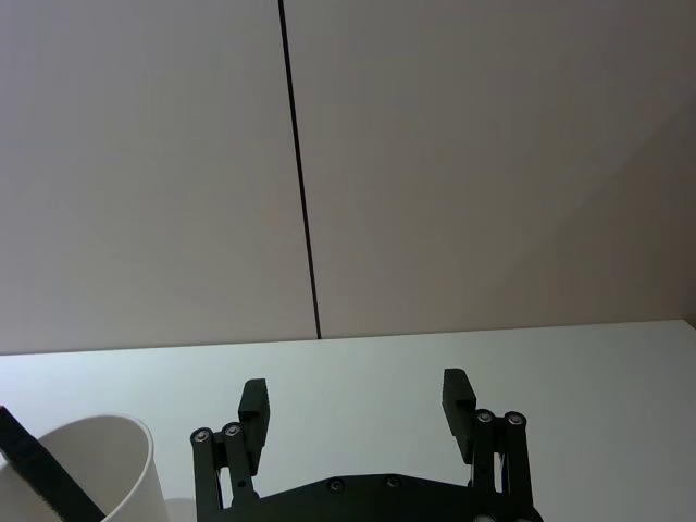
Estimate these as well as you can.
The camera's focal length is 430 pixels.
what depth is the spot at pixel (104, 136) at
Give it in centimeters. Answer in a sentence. From the lens, the spot at pixel (104, 136) is about 40.0 centimeters away.
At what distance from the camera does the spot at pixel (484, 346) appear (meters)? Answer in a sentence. Relative to the camera, the spot at pixel (484, 346) sits at a depth of 0.484 meters.
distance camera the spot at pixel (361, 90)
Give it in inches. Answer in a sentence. The spot at pixel (361, 90) has a depth from the camera of 14.9 inches.
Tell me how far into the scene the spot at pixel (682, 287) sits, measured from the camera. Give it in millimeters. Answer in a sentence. The z-distance from the camera to the spot at pixel (682, 287) is 470 millimeters.
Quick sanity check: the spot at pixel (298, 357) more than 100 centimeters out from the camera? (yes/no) No
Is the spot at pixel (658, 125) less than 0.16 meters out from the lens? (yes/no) No
